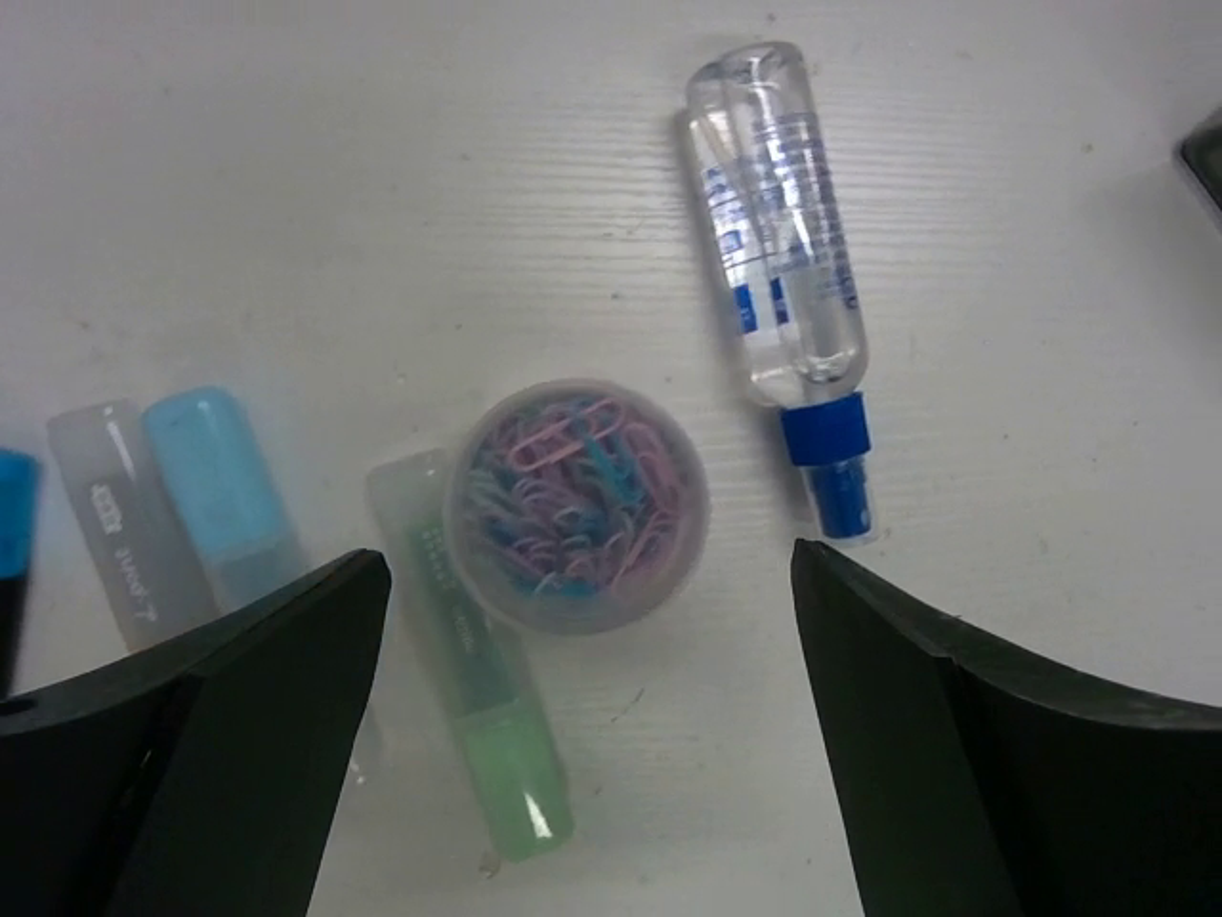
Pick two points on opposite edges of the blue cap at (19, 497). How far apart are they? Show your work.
Actual size ≈ 3.3 cm
Endpoints: (19, 453), (19, 575)
Size in pixels = 575 - 453 = 122 px
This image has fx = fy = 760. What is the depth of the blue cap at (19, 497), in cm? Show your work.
Distance = focal length × actual size / size in pixels = 760 × 3.3 / 122 = 20.6 cm
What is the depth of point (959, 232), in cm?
22.0
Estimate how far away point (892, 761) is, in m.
0.097
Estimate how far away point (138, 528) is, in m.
0.197
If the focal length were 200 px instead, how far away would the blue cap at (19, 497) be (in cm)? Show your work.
Distance = focal length × actual size / size in pixels = 200 × 3.3 / 122 = 5.4 cm
